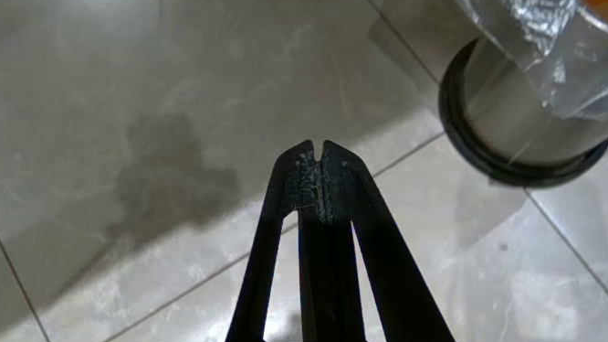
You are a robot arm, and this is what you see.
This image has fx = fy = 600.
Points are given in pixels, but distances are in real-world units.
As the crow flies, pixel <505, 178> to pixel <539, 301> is 161 mm.
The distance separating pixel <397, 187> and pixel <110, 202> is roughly 378 mm.
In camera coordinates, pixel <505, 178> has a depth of 795 mm.
